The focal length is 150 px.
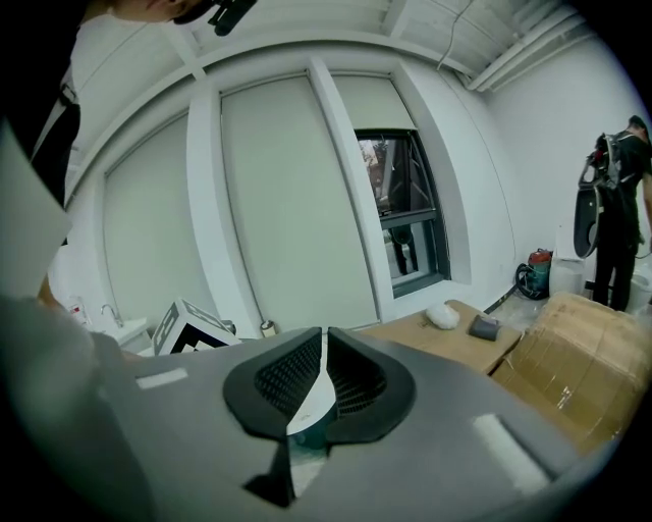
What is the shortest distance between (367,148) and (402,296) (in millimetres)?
1351

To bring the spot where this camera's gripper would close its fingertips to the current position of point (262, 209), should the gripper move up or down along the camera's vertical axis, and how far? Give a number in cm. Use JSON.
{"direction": "up", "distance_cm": 36.9}

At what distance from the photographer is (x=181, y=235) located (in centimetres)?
90.1

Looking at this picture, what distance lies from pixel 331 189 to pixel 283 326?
103.3cm

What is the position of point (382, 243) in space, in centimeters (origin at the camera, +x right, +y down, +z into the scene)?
(34.0, -7.9, 86.2)

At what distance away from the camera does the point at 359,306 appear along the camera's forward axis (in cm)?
108.5

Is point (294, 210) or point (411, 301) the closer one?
point (294, 210)

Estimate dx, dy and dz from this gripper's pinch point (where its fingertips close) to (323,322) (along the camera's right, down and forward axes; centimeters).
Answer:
(-0.1, 43.0, 96.1)

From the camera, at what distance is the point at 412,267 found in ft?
4.978

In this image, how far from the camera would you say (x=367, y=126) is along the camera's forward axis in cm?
100.1

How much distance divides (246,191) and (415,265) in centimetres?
171.5

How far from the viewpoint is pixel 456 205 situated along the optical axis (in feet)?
3.173

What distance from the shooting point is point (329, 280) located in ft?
3.438

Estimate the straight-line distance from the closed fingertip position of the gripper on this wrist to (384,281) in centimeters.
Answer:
86.7

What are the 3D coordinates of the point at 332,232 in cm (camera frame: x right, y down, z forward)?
(5.5, -16.0, 102.3)

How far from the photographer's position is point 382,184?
4.411ft

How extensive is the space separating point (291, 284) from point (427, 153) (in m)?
1.587

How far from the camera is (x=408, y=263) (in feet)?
4.953

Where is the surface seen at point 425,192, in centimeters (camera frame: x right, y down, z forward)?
(94.1, -60.1, 121.9)

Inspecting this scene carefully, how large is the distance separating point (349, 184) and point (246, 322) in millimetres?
1096

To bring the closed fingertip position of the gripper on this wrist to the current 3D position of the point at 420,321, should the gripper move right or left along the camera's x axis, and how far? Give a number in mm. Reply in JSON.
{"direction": "right", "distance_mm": 503}

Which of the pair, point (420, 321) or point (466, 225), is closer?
point (420, 321)

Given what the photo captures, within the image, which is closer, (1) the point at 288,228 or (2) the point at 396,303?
(1) the point at 288,228

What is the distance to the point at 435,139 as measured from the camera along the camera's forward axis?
3.002ft

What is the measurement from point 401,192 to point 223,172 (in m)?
1.579
